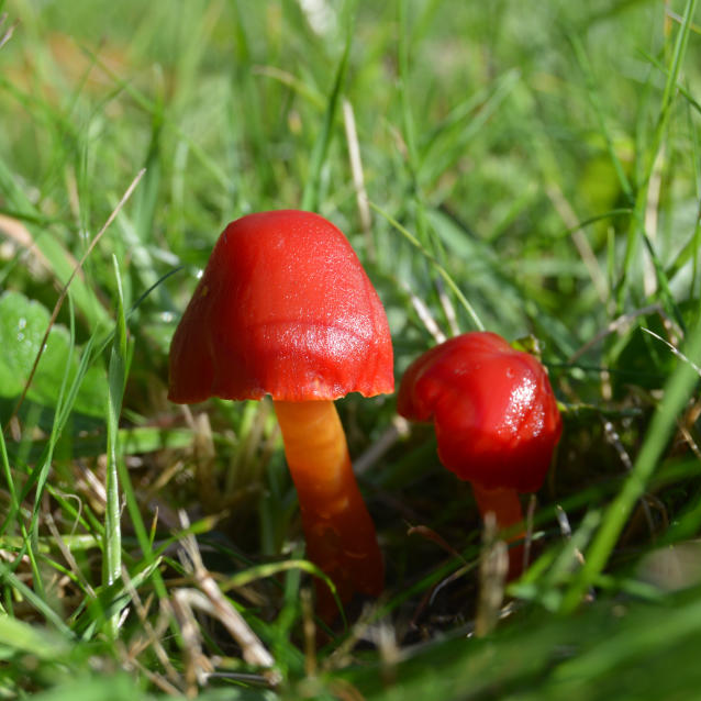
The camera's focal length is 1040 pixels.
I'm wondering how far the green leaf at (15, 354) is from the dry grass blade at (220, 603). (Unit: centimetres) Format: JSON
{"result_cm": 7.3}
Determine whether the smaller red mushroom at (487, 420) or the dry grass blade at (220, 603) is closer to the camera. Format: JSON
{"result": "dry grass blade"}
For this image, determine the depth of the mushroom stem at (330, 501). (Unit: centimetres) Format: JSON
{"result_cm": 15.6}
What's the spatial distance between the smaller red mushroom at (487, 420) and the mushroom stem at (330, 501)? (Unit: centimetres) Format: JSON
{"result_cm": 3.0}
